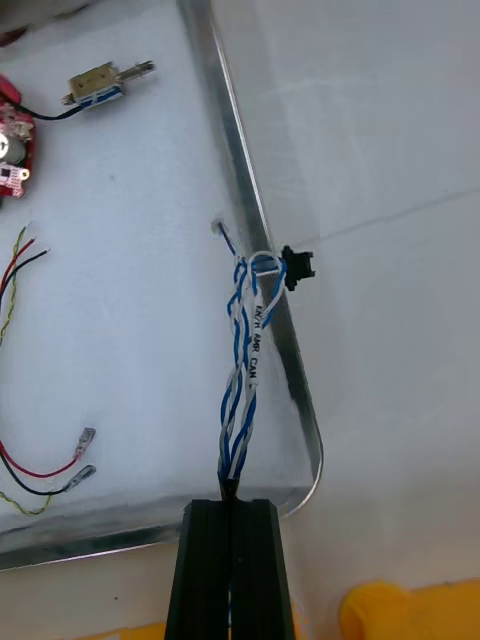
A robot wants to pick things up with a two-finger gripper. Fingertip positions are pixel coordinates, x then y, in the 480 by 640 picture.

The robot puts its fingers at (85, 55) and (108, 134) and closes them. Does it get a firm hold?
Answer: Yes

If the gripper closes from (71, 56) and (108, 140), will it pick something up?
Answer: Yes

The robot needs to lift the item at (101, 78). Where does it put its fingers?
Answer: [[100, 61], [122, 115]]

